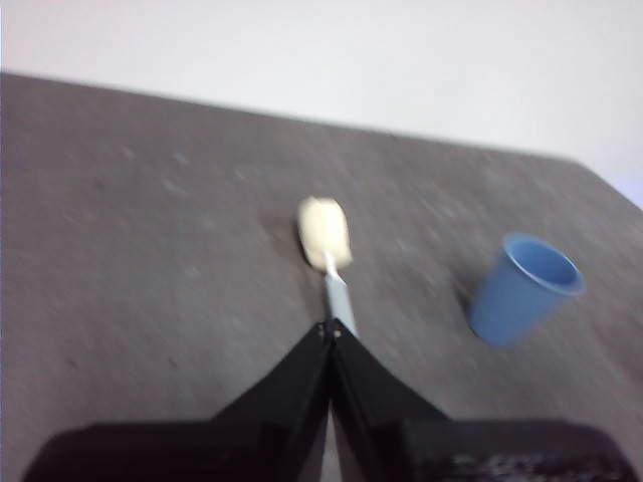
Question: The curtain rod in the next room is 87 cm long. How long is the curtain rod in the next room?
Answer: 87 cm

Question: Does the end effector need a leftward or rightward shift to align with the cup at x=525, y=289?
Answer: right

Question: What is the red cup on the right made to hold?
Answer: The cup is blue, not red.

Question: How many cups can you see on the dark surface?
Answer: There is one cup.

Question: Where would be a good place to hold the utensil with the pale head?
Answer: By its narrow handle.

